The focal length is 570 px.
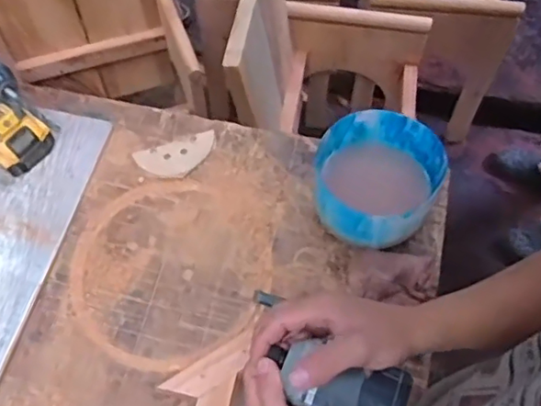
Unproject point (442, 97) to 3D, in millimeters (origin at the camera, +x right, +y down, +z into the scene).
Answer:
(655, -402, 2171)

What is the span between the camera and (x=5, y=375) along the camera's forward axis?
2.284 ft

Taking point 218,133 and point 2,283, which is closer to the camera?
point 2,283

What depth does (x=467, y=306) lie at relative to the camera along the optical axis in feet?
1.603

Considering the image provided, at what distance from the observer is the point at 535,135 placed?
6.862 ft

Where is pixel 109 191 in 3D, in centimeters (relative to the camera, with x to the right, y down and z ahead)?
(-23.1, -1.7, 81.2)

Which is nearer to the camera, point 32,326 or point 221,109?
point 32,326

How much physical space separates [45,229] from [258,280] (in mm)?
308

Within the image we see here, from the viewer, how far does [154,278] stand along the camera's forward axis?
0.755 meters

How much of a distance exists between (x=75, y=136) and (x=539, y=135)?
179.1 cm

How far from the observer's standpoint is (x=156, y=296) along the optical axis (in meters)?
0.742

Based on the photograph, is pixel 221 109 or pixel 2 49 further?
pixel 221 109

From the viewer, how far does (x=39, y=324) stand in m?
0.725

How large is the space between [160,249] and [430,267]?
1.168ft

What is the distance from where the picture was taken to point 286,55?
1.458 m

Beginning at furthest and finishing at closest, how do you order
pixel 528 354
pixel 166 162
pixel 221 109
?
pixel 221 109 → pixel 166 162 → pixel 528 354

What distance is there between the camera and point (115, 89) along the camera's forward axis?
1.713m

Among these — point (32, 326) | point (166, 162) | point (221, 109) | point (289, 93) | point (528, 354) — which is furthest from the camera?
point (221, 109)

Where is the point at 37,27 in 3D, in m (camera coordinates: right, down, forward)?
(-0.618, -0.466, 1.490)

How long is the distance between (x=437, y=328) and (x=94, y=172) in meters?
0.545

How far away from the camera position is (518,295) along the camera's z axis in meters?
0.480

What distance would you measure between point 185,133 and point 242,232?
0.609 feet

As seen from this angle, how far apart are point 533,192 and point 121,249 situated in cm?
157.3
